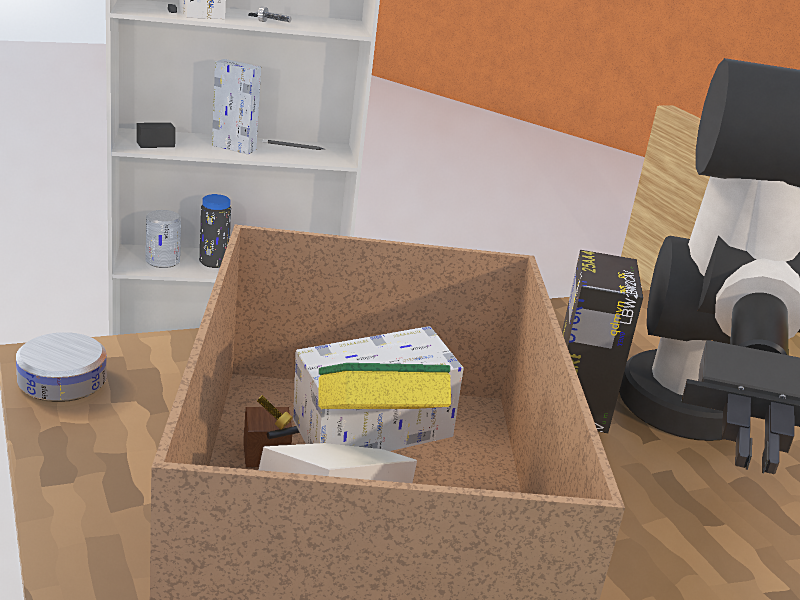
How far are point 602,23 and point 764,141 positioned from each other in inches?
143.78

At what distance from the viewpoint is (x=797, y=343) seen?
1273 millimetres

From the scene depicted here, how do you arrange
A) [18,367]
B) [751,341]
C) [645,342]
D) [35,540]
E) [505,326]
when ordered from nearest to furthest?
[35,540]
[751,341]
[18,367]
[505,326]
[645,342]

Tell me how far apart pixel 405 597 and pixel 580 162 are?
3.697 metres

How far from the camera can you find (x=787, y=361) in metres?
0.857

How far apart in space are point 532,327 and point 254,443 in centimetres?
28.1

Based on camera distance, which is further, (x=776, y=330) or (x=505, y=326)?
(x=505, y=326)

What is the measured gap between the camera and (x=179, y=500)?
616 millimetres

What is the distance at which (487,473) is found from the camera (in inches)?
36.48

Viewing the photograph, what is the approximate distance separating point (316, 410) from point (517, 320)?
29.1 centimetres

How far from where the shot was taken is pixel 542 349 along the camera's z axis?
2.876ft

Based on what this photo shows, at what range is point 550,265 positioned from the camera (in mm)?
3134

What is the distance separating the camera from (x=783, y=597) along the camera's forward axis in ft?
2.705

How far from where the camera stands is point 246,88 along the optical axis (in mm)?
1986

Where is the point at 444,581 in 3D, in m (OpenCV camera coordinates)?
(0.030, 0.187, 0.650)

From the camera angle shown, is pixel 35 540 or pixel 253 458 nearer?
pixel 35 540

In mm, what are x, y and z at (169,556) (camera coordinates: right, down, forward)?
(-150, 167, 635)

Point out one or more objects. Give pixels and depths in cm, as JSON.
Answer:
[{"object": "bolt", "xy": [275, 413], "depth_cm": 86.9}, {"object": "can", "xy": [61, 367], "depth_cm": 94.2}]
